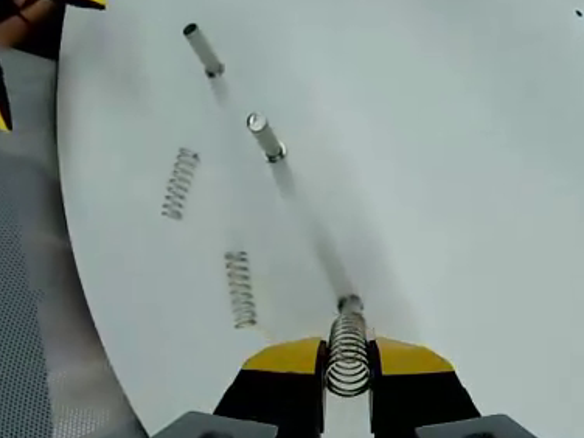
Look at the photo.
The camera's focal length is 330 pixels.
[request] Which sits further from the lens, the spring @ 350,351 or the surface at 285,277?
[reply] the surface at 285,277
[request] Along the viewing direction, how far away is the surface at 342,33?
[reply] around 0.241 m
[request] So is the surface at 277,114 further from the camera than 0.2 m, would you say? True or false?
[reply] true
